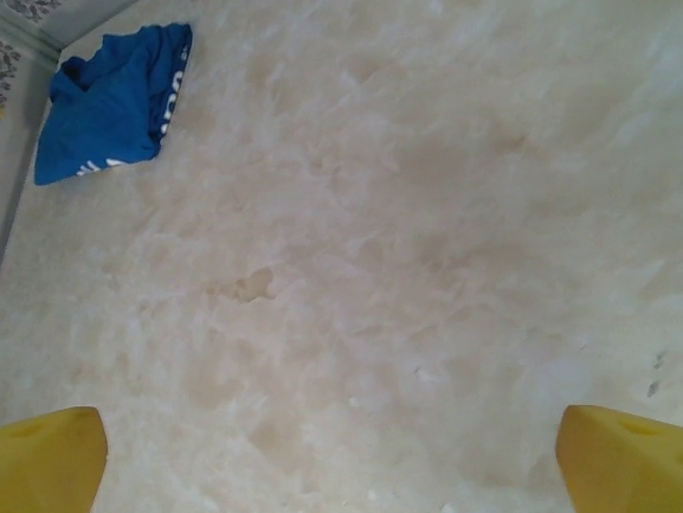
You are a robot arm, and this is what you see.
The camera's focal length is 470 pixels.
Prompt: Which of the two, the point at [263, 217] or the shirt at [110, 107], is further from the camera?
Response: That would be the shirt at [110, 107].

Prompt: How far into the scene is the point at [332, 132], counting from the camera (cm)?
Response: It's 37.4cm away.

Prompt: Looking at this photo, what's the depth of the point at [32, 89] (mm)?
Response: 784mm.

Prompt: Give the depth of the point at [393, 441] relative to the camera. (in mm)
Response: About 279mm from the camera.

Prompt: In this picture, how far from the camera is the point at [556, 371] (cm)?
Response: Roughly 24.3cm.

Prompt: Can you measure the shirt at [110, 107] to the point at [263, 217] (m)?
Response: Just about 0.258m.

